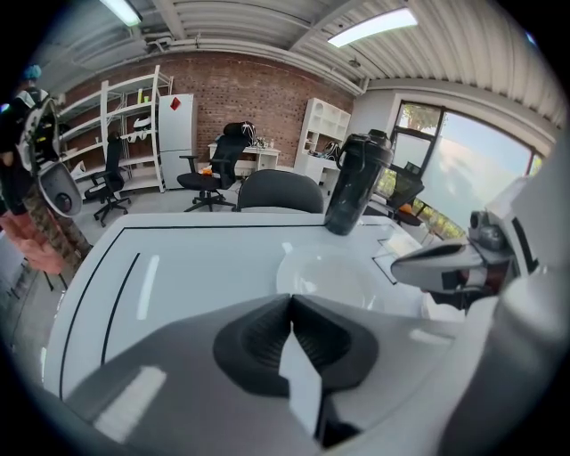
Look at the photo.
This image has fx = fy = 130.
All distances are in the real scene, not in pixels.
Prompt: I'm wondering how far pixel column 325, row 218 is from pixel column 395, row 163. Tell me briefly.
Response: The distance is about 329 cm.

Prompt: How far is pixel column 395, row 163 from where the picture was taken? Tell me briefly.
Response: Pixel column 395, row 163 sits about 230 cm away.

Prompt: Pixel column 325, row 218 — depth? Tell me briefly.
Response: Roughly 29 cm from the viewpoint.

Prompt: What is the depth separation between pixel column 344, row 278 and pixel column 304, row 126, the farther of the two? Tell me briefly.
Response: My estimate is 228 cm.

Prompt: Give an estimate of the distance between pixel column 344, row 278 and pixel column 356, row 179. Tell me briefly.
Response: The distance is about 16 cm.

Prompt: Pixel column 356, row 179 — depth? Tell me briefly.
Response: Around 21 cm.

